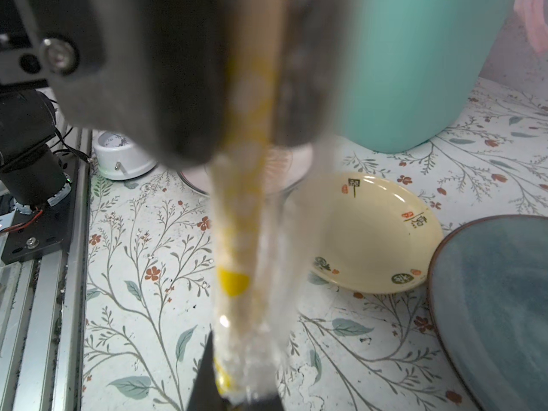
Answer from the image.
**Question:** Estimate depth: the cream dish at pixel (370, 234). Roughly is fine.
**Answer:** 13 in

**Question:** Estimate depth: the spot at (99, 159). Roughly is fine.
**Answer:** 14 in

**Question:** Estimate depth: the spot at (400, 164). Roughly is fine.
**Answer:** 16 in

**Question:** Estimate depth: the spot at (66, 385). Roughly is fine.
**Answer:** 8 in

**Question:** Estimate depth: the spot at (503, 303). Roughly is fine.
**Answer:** 10 in

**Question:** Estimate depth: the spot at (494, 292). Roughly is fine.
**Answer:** 11 in

